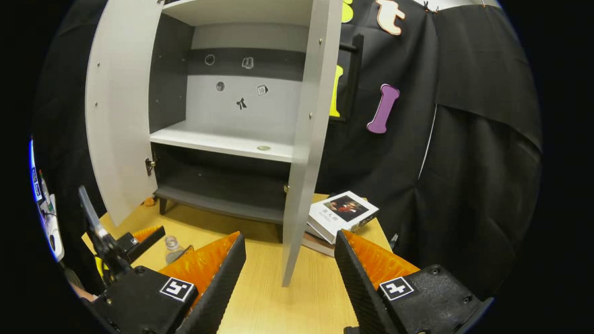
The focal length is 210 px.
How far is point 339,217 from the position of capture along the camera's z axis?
1.965 ft

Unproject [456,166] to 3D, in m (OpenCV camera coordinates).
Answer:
(0.861, 0.000, 0.819)

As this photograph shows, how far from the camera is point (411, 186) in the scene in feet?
3.80

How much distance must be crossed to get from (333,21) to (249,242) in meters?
0.69

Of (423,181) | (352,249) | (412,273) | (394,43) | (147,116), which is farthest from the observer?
(423,181)

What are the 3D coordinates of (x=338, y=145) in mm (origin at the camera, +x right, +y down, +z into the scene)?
(220, -126, 1063)

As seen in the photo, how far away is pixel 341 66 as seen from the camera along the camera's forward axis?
2.792ft

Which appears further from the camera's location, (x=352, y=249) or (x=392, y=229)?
(x=392, y=229)

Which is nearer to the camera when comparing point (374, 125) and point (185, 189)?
point (185, 189)

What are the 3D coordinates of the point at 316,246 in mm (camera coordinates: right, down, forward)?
(66, 285, 604)

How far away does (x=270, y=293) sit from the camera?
0.45 meters

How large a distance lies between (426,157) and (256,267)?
3.712ft

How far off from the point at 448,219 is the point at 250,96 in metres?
1.18

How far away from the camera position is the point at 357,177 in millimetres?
1158

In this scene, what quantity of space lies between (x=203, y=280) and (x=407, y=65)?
1.24 meters

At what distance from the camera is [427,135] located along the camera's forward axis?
3.328 ft

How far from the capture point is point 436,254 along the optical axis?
830mm

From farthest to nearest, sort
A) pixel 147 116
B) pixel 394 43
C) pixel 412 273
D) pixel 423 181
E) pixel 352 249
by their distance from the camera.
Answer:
pixel 423 181, pixel 394 43, pixel 147 116, pixel 352 249, pixel 412 273

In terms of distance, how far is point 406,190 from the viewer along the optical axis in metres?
1.17

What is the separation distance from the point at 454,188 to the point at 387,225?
0.61 m

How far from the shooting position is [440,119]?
3.035ft

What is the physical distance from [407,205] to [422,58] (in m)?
1.08

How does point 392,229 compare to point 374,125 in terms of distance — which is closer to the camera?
point 374,125
